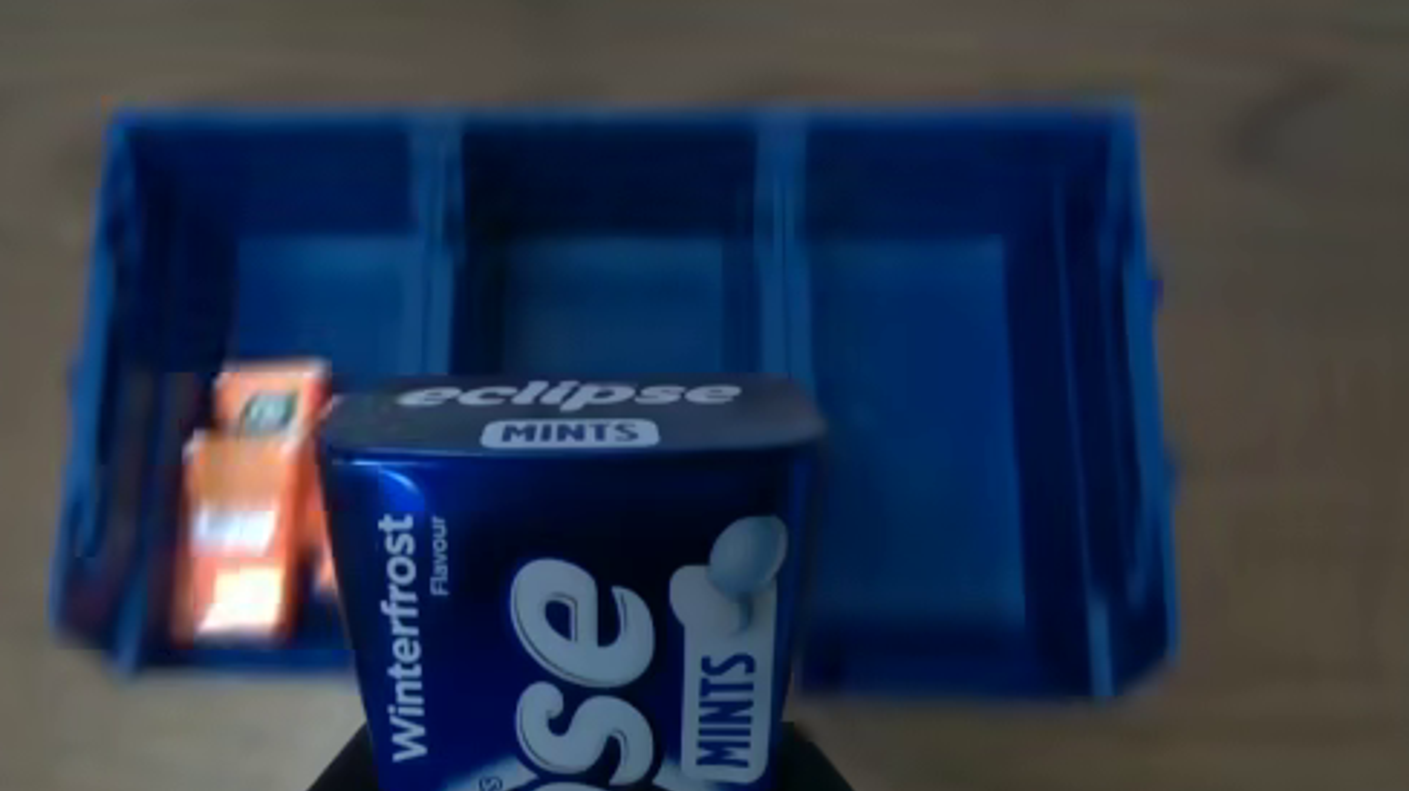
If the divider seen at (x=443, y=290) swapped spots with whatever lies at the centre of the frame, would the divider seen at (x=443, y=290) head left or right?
right
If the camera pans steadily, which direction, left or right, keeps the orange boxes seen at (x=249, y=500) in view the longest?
left
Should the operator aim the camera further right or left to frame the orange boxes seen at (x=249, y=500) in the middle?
left
